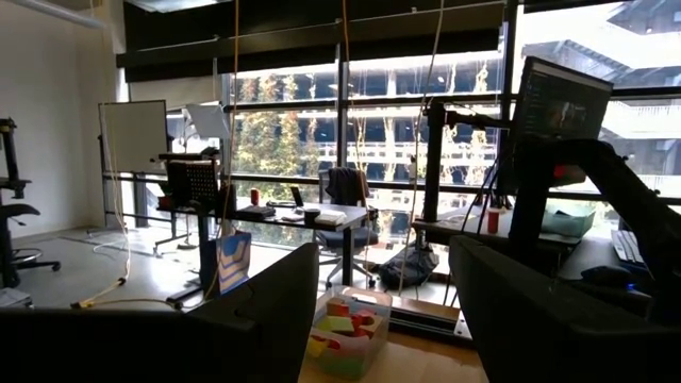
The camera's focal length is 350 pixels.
Which of the two, the whiteboard located at x=134, y=135 or the stand located at x=431, y=160, is further from the camera? Tell me briefly.
It would be the whiteboard.

Which of the two, the point at x=93, y=217 or the point at x=205, y=67, is further from the camera? Tell me briefly.
It would be the point at x=93, y=217.

Which of the two, the point at x=348, y=217 or the point at x=315, y=351, is further from the camera? Tell me briefly.
It would be the point at x=348, y=217.

Which of the two, the point at x=67, y=22 or the point at x=535, y=76, is further from the camera? Tell me briefly.
It would be the point at x=67, y=22.

